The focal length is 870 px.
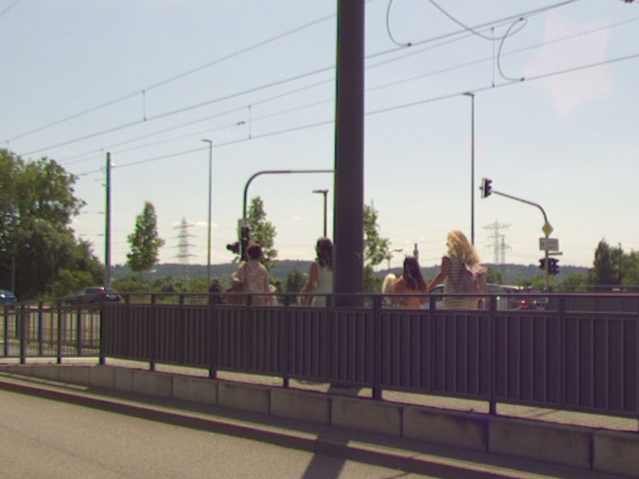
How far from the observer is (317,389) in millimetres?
9033

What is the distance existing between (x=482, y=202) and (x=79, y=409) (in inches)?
1162

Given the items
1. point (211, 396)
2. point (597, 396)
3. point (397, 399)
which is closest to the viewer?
point (597, 396)

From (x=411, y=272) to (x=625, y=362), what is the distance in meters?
3.76

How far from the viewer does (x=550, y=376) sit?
640 centimetres

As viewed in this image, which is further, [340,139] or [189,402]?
[189,402]

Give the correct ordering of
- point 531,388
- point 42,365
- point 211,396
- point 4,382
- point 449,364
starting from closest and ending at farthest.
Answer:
point 531,388 → point 449,364 → point 211,396 → point 4,382 → point 42,365

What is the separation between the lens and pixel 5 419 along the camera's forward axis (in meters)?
10.8

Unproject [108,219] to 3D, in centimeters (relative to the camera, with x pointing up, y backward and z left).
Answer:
(159, -7535, 1680)

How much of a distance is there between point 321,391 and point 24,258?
256ft

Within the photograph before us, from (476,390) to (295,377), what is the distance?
245 cm

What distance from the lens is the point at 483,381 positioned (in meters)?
6.87

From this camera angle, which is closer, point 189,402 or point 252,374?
point 252,374

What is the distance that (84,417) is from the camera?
1048cm

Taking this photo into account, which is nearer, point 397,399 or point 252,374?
point 397,399

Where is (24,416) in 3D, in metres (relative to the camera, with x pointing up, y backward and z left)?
(-2.06, -11.03, 3.43)

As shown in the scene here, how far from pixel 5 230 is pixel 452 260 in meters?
81.9

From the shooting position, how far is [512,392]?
6.59 metres

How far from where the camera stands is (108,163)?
248 ft

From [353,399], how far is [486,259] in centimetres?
250

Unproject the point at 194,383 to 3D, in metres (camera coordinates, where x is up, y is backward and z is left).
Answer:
(-1.61, -10.24, 1.39)

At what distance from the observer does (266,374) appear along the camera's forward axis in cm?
938

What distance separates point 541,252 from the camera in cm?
4097
